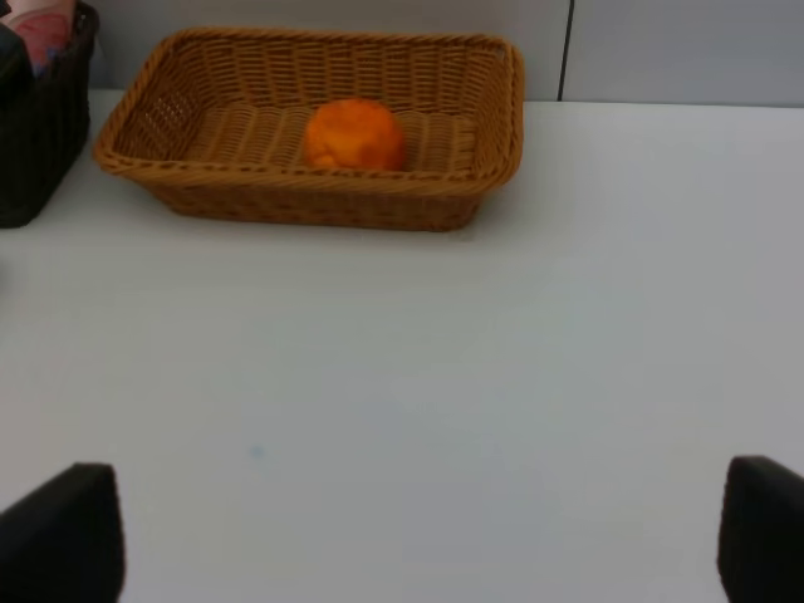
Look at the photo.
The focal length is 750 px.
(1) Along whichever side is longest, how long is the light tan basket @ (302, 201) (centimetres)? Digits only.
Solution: 29.7
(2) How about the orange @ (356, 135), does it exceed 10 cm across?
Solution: no
